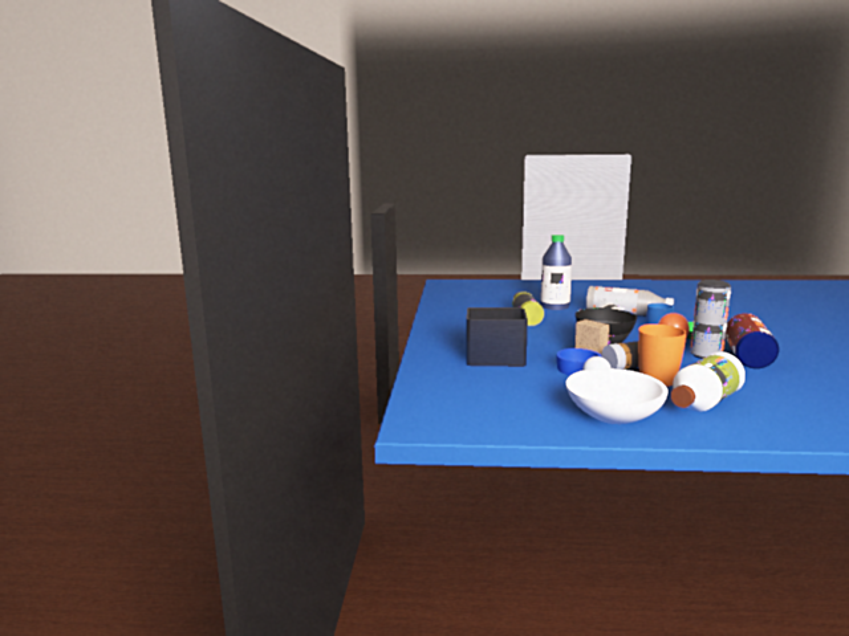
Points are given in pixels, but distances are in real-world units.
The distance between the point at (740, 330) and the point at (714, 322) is 5 centimetres.
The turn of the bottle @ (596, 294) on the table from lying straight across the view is 23 deg.
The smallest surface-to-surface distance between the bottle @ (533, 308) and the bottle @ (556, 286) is 4 centimetres.
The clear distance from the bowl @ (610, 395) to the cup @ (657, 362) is 7 centimetres.
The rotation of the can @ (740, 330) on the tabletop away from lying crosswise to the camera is 75 deg.
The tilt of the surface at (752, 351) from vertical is 0 deg.
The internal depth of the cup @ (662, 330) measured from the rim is 8 centimetres.
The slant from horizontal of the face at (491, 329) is 90 deg.
